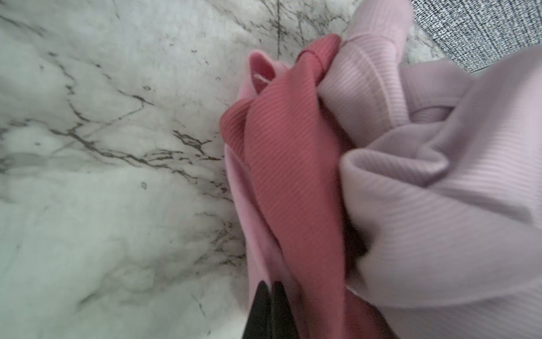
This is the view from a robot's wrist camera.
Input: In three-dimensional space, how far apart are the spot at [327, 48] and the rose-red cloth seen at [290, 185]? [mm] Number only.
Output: 67
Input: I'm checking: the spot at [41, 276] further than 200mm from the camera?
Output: no
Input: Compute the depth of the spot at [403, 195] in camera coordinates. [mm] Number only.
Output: 62
